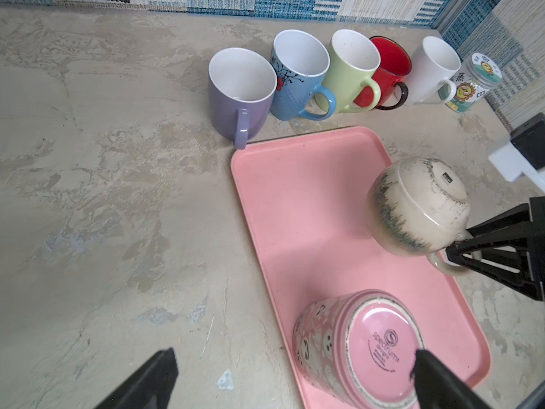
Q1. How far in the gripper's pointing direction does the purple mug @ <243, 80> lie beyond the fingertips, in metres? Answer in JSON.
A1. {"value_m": 0.345}

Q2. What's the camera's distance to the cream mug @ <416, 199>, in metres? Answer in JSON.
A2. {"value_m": 0.255}

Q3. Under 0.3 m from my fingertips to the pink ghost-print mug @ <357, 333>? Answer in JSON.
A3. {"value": true}

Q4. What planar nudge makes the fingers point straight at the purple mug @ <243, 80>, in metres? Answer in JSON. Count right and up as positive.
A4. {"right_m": -0.068, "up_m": 0.051}

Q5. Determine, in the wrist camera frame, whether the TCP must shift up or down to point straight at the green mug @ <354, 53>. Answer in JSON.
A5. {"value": "up"}

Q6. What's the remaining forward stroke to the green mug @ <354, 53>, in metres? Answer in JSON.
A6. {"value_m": 0.419}

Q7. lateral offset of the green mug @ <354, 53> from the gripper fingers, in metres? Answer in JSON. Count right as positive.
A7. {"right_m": 0.106}

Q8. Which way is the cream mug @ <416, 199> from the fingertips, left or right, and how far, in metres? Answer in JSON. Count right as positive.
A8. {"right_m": 0.123}

